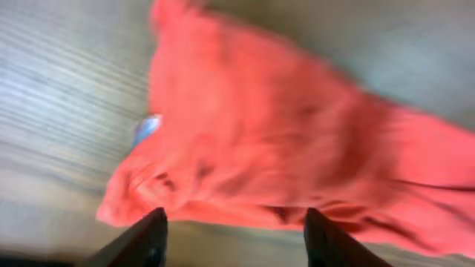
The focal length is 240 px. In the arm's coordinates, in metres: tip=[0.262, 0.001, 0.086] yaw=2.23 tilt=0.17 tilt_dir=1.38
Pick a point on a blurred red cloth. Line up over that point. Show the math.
Blurred red cloth: at (282, 141)
Where the gripper would land: (222, 109)
Gap right in the image: about 0.047 m
Gap up in the image: about -0.029 m
Image right, in the arm's axes = (cos(yaw), sin(yaw)) = (cos(2.23), sin(2.23)) = (-0.612, 0.790)
Image up, in the arm's axes = (-sin(yaw), cos(yaw)) = (-0.790, -0.612)
Move = gap right * image right + gap up * image up = 0.047 * (-0.612, 0.790) + (-0.029) * (-0.790, -0.612) = (-0.006, 0.055) m
Target = tip + move = (0.262, 0.001) + (-0.006, 0.055) = (0.256, 0.056) m
Length of the move = sqrt((-0.006)^2 + 0.055^2) = 0.055 m
Lined up before moving (within 0.02 m)? 0.055 >= 0.02, so no
